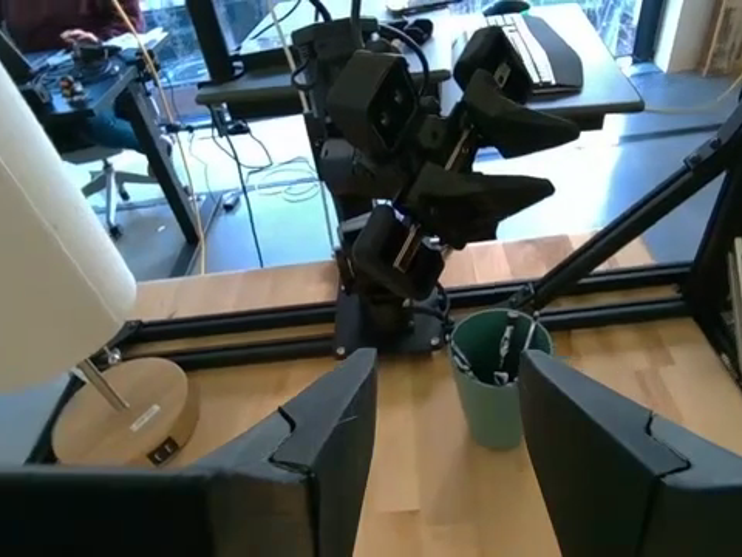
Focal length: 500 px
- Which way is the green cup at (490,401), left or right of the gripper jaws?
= right
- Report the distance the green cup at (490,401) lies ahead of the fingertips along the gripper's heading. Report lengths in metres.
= 0.257
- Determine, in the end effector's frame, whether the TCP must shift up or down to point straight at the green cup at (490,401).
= down
